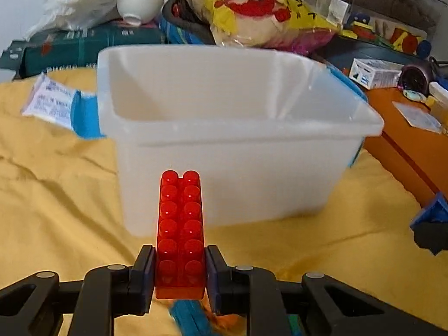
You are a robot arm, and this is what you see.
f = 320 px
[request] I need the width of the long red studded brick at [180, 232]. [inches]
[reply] 0.9 in
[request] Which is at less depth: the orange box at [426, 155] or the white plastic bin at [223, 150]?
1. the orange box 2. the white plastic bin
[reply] 2. the white plastic bin
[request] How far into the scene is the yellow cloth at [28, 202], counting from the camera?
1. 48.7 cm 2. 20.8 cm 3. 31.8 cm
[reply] 3. 31.8 cm
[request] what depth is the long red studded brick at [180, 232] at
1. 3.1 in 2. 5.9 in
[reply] 2. 5.9 in
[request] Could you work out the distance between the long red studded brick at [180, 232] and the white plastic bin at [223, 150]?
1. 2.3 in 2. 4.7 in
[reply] 2. 4.7 in
